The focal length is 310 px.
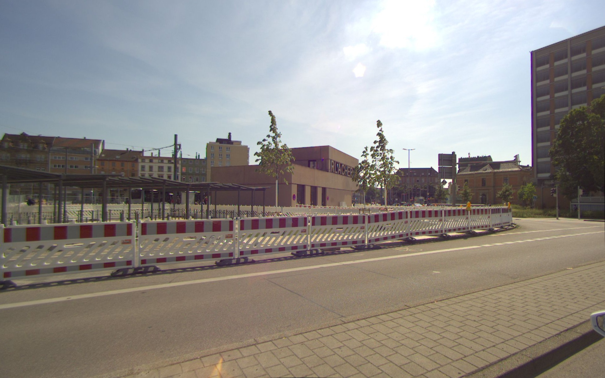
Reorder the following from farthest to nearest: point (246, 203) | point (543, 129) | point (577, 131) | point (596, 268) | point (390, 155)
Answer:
1. point (543, 129)
2. point (577, 131)
3. point (246, 203)
4. point (390, 155)
5. point (596, 268)

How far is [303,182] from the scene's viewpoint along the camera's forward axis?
29.7 metres

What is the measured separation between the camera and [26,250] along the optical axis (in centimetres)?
999

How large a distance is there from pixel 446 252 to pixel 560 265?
8.66ft

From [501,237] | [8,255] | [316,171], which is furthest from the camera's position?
[316,171]

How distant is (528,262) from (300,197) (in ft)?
76.7

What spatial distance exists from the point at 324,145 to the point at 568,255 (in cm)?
2889

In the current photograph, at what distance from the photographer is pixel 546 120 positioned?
74306mm

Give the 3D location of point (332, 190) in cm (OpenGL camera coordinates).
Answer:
(329, 12, -3703)

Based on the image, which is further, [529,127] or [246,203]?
[529,127]

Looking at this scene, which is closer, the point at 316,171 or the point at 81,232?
the point at 81,232

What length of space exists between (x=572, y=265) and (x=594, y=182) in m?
59.8

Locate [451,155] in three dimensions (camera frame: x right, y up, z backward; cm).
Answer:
(1417, 335, -2998)

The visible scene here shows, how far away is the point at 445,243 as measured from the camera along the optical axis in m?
10.4

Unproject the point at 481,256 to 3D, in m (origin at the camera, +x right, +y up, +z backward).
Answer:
(4.42, -1.59, -7.80)

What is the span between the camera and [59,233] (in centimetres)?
594

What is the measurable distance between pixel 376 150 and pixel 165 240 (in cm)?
1167

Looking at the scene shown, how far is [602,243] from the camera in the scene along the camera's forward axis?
997 cm

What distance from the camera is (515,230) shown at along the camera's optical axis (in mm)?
14774

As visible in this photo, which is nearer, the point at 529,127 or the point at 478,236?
the point at 478,236

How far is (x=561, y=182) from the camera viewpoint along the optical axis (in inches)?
1747

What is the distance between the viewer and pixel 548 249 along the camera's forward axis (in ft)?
28.5

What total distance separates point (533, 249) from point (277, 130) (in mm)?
11160
